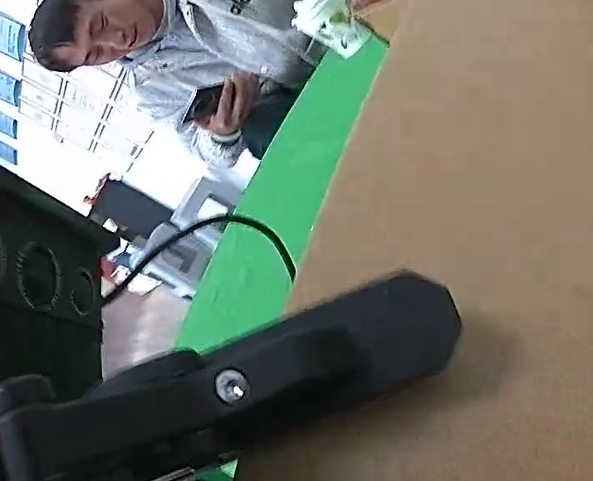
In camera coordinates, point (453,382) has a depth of 9.5 centimetres.
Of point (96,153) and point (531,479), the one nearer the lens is point (531,479).
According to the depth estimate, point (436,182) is 12.5 centimetres from the camera.
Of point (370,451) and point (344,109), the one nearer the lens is point (370,451).
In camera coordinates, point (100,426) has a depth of 7.2 centimetres.
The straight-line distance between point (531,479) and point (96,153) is 384.5 centimetres.
